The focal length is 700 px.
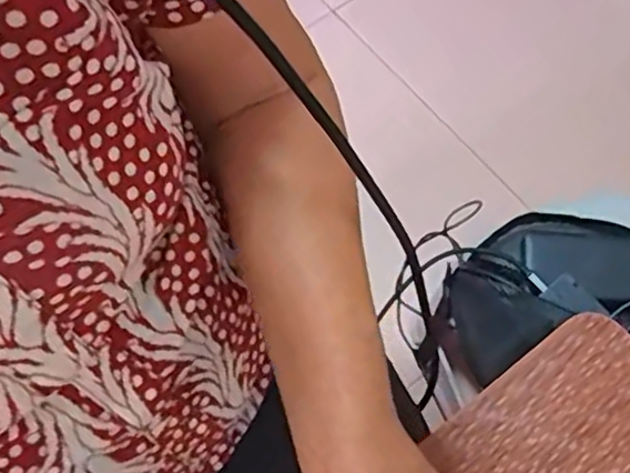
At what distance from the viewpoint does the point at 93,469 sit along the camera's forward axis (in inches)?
13.01

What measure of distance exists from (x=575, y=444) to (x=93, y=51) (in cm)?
35.4

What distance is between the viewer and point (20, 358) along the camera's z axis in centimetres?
27.0

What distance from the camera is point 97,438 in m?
0.307

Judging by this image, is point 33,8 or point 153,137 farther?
point 153,137

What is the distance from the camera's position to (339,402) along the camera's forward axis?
28.3cm

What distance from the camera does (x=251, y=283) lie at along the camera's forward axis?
341mm

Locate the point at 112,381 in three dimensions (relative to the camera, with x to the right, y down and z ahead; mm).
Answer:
(-85, 63, 314)

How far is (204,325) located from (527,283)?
0.402m

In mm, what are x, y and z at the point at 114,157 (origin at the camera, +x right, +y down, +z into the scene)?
(-68, -27, 258)

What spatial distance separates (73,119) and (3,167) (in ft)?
0.087

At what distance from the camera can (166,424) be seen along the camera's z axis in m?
0.346

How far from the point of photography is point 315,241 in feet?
1.049

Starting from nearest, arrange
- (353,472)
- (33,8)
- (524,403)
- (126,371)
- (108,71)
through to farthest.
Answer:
(33,8), (108,71), (353,472), (126,371), (524,403)

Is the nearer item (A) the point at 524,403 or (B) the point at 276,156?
(B) the point at 276,156

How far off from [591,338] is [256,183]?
0.255m

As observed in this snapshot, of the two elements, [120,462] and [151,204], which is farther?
[120,462]

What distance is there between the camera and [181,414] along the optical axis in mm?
351

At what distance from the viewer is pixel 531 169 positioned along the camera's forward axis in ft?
8.233

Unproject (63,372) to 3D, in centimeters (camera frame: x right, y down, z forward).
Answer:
(-9.6, 5.4, 29.0)

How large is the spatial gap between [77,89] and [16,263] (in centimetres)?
6.0

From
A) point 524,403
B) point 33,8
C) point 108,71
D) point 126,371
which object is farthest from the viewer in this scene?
point 524,403

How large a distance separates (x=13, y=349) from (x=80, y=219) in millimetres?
53
